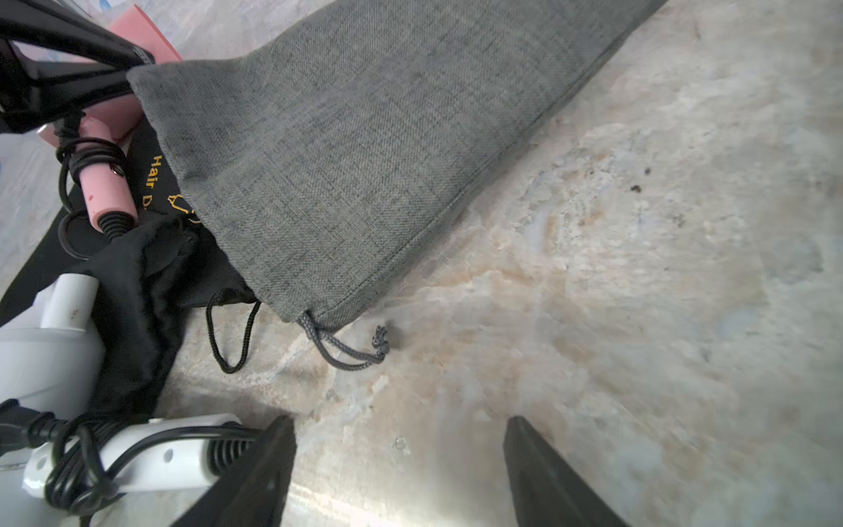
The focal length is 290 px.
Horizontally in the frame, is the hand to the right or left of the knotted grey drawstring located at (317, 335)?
right
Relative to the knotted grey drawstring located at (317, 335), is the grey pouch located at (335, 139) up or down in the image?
up
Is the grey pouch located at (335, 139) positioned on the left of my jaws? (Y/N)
Y
